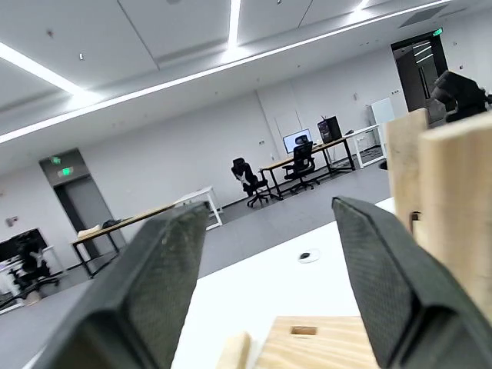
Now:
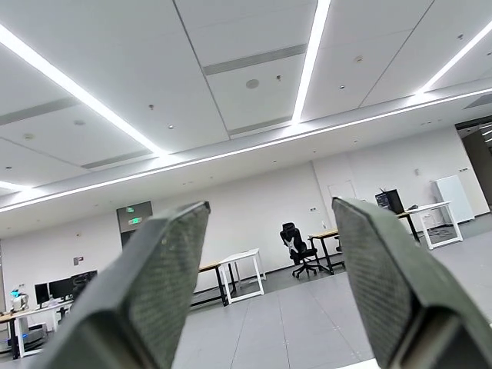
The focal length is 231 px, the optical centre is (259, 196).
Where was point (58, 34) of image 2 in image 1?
out of view
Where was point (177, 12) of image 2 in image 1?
out of view
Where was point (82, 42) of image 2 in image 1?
out of view
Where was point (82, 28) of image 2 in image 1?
out of view
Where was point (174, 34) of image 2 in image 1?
out of view
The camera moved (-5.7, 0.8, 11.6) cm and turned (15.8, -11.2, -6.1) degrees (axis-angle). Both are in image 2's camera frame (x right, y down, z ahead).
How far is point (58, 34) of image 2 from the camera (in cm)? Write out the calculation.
Match in image 1: out of view, so can't triangulate
Depth by eye ~ 153.7 cm
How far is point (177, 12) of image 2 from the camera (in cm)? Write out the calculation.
Match in image 1: out of view, so can't triangulate
Depth by eye ~ 163.2 cm
